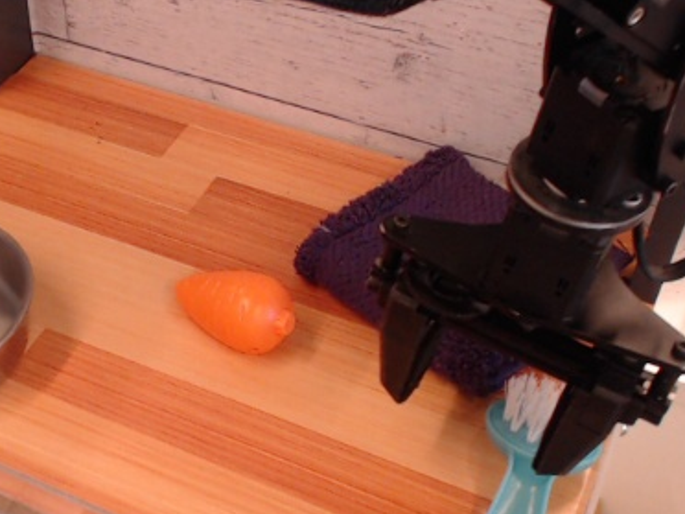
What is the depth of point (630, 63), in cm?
29.3
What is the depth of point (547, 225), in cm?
31.7
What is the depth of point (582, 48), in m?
0.296
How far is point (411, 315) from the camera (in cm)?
36.3
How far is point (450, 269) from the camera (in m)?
0.349
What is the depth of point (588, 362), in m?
0.350
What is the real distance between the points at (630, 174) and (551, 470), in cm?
11.7
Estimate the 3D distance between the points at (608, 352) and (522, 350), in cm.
2.6
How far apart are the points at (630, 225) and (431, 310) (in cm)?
7.4
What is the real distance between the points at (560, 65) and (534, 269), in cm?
6.4
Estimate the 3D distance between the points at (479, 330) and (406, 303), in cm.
2.6
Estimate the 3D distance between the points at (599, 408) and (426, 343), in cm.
6.3
